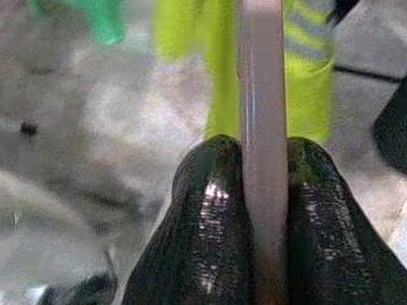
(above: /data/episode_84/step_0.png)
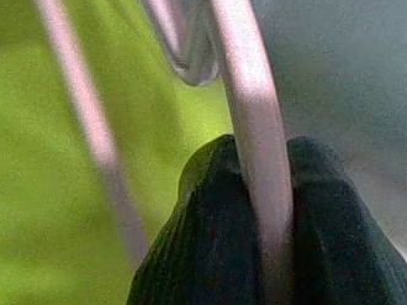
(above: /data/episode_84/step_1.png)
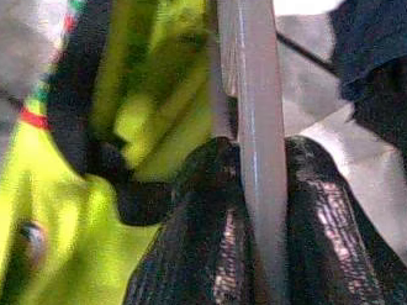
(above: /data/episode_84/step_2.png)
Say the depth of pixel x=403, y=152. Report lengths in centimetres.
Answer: 52 centimeters
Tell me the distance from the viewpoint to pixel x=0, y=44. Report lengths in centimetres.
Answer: 112 centimeters
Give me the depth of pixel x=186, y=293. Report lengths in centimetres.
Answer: 6 centimeters
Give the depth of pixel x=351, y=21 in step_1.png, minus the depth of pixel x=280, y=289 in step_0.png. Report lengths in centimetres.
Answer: 36 centimeters
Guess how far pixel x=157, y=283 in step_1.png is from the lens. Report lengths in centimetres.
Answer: 6 centimeters
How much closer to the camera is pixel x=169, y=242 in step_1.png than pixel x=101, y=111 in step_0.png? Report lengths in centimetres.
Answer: 100 centimeters
